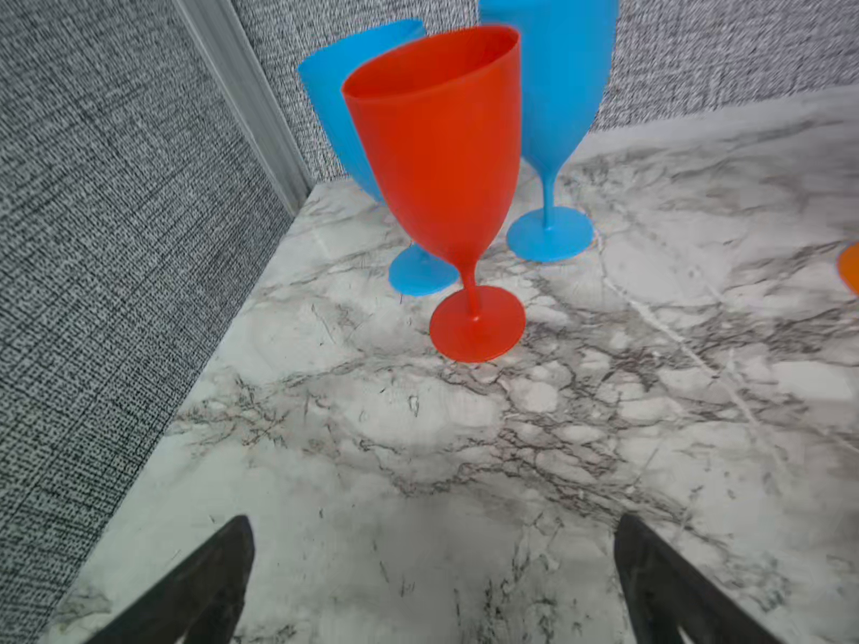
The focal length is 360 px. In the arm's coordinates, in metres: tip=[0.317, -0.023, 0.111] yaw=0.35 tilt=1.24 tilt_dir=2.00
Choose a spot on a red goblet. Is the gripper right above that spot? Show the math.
Red goblet: at (433, 99)
Going straight down, the gripper lands at: (474, 603)
Error right in the image ≈ 0.016 m (measured in the arm's xy plane; from this camera angle, the point appears left of the landing spot)
Error up in the image ≈ 0.126 m
Image right, in the arm's axes = (cos(yaw), sin(yaw)) = (cos(0.35), sin(0.35)) = (0.939, 0.343)
Image up, in the arm's axes = (-sin(yaw), cos(yaw)) = (-0.343, 0.939)
Move = error right · image right + error up · image up = 0.016 · (0.939, 0.343) + 0.126 · (-0.343, 0.939) = (-0.028, 0.124) m
New position = tip + move = (0.317, -0.023) + (-0.028, 0.124) = (0.289, 0.101) m
Length of the move = √((-0.028)² + 0.124²) = 0.127 m
Lined up (within 0.02 m)? 0.127 ≥ 0.02, so no
